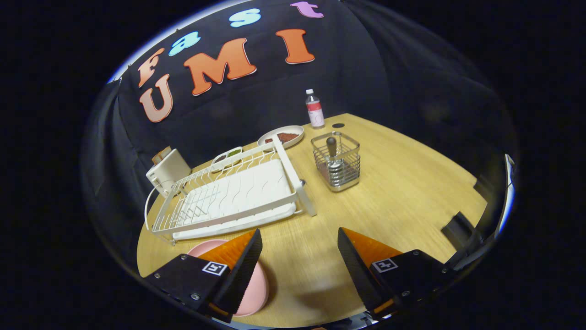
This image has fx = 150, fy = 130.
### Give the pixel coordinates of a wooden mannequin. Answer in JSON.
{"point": null}

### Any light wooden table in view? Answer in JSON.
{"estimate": true}

